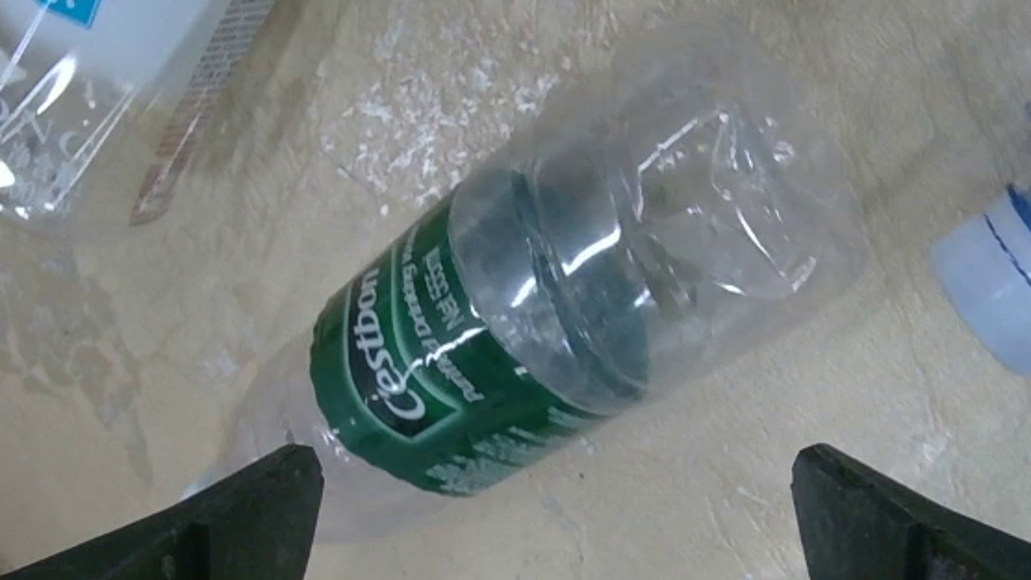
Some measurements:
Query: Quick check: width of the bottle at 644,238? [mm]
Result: 58 millimetres
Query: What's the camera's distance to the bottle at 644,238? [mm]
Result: 151 millimetres
